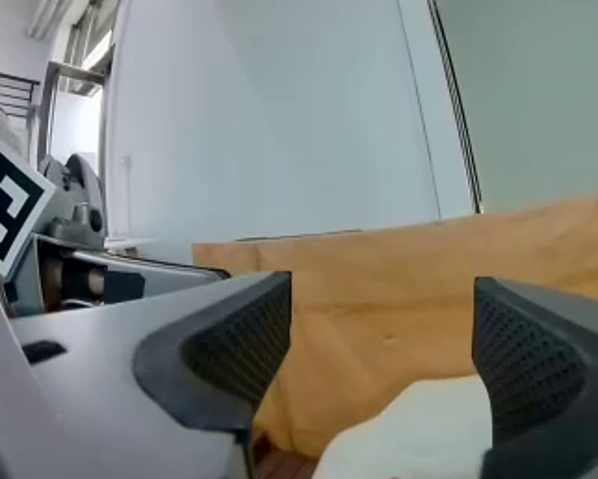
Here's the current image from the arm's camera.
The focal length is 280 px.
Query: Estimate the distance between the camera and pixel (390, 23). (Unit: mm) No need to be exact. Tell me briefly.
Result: Estimated at 705 mm.
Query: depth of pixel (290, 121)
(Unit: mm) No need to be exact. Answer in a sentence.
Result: Pixel (290, 121) sits about 996 mm away.
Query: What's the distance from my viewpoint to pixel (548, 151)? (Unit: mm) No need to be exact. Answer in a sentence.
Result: I'd estimate 635 mm.
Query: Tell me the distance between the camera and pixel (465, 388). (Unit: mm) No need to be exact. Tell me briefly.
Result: Roughly 687 mm from the viewpoint.
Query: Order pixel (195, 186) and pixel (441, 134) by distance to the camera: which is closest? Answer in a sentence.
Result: That would be pixel (441, 134).
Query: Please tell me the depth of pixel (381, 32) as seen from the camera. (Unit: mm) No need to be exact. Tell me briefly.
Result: 731 mm, roughly.
